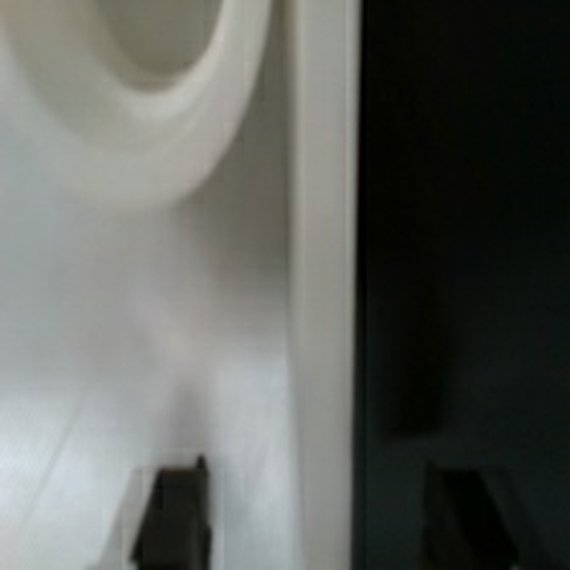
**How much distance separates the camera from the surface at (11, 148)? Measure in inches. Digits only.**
3.9

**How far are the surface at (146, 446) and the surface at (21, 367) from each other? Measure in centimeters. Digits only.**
3.5

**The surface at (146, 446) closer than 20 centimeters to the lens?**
Yes

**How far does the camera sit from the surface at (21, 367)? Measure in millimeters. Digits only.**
110

